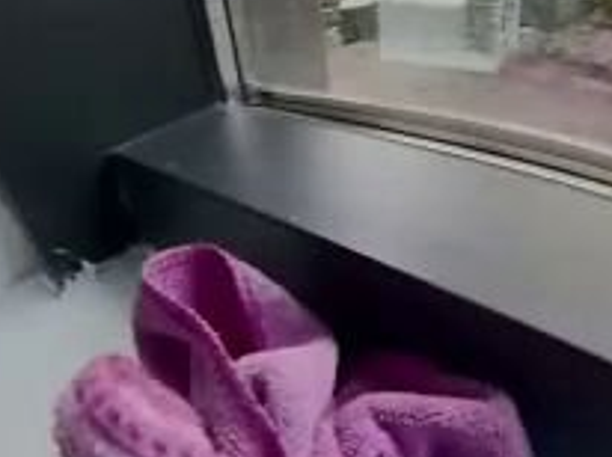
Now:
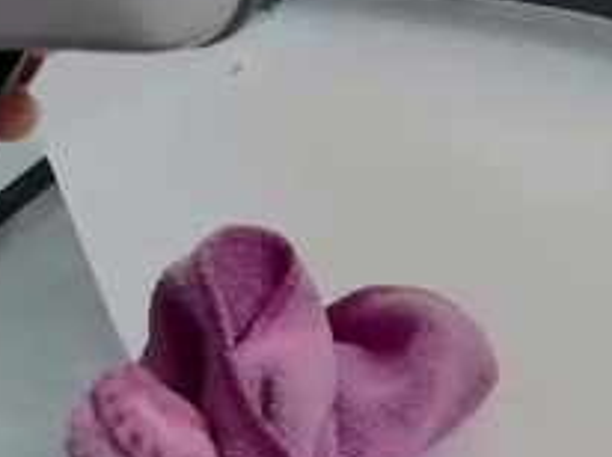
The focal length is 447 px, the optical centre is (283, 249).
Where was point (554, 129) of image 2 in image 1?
out of view
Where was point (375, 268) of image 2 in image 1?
out of view
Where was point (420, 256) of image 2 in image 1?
out of view
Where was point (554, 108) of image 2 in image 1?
out of view
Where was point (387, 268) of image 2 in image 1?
out of view
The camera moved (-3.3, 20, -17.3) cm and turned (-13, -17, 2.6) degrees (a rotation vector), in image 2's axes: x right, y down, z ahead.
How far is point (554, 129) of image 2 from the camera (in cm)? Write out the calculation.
Same point in image 1: out of view, so can't triangulate
Estimated depth ≈ 16.9 cm
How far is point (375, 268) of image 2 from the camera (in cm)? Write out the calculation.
Same point in image 1: out of view, so can't triangulate
Estimated depth ≈ 15.9 cm
